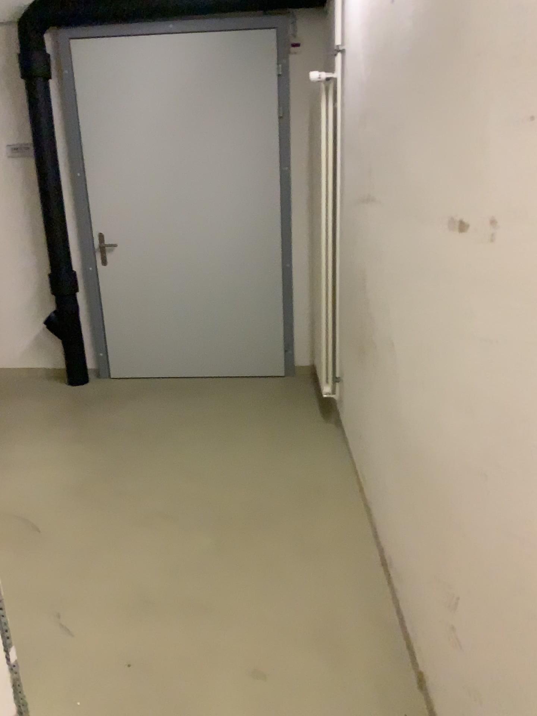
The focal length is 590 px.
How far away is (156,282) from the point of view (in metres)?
4.26

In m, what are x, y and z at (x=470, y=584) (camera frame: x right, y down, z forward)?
(0.44, 0.51, 1.27)

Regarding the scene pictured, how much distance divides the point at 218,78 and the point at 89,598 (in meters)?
3.19

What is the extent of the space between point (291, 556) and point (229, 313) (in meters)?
2.27

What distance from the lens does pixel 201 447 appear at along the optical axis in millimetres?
3332

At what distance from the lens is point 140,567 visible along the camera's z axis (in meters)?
2.30

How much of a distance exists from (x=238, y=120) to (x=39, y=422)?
2.36 m

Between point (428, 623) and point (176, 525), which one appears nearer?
point (428, 623)

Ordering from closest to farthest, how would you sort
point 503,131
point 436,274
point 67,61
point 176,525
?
1. point 503,131
2. point 436,274
3. point 176,525
4. point 67,61

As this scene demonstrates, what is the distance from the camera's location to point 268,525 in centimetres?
256

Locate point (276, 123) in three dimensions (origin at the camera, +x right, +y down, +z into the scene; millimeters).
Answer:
(64, -1510, 3900)

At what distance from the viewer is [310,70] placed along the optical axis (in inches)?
150

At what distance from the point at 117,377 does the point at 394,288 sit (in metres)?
2.99

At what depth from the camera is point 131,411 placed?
389cm

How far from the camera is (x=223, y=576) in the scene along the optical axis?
2238 mm

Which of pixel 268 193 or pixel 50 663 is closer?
pixel 50 663

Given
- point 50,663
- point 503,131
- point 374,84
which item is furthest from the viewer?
point 374,84

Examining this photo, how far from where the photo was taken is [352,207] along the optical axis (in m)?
2.68

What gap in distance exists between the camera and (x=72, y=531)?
2.56 meters

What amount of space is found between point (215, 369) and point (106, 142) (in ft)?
5.78

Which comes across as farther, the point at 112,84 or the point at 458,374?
the point at 112,84

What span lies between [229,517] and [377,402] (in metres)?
0.87

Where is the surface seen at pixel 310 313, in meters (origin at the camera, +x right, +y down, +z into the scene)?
(0.31, -0.27, 4.25)
